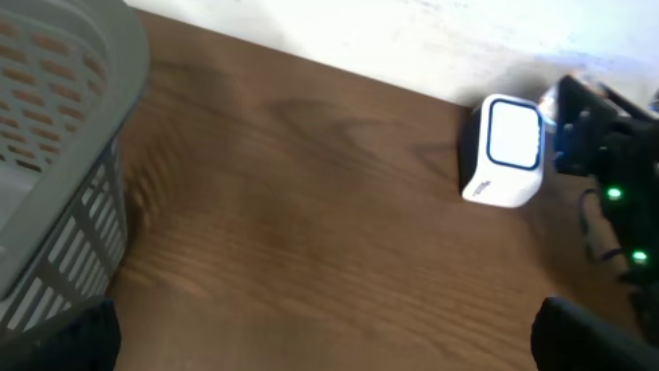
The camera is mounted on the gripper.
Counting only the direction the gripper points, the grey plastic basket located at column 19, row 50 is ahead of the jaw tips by 24.6 centimeters.
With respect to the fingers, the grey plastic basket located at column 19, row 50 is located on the left.
